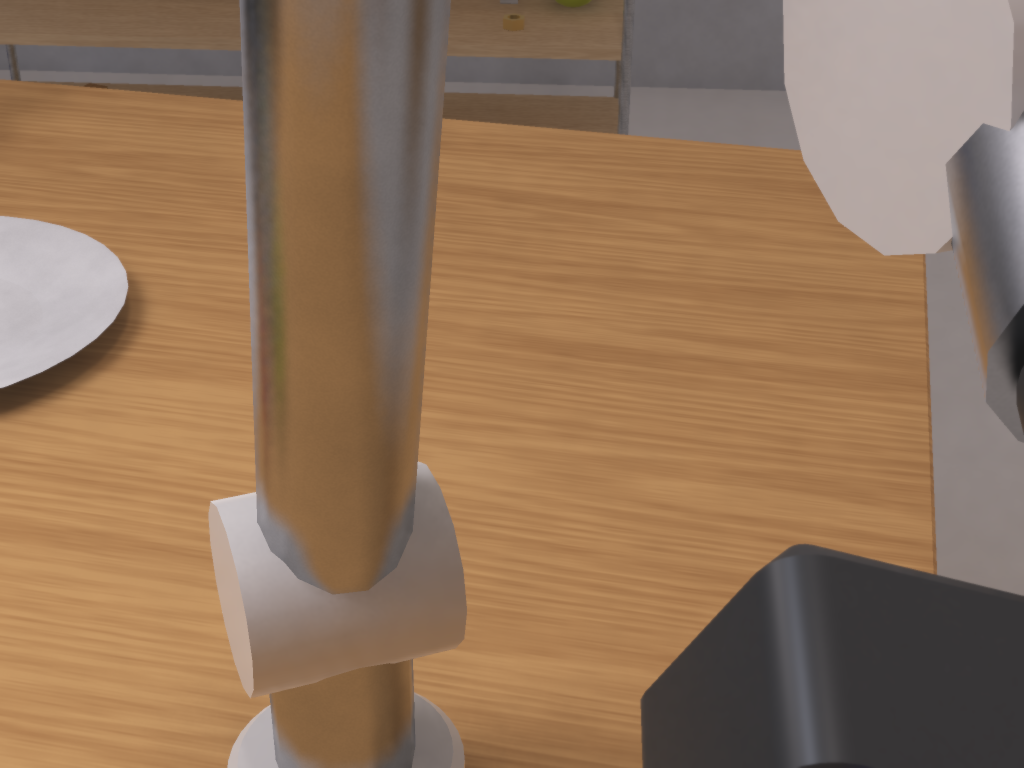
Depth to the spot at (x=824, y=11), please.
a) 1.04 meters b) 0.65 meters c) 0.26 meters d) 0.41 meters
c)
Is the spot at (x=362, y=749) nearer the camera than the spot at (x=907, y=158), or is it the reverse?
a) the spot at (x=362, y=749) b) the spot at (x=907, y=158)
b)
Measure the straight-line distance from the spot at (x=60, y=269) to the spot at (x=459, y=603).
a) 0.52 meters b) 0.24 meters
a)
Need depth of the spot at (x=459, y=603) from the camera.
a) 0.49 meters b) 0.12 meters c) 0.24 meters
a)
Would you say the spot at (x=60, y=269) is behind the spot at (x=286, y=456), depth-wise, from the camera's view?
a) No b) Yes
b)
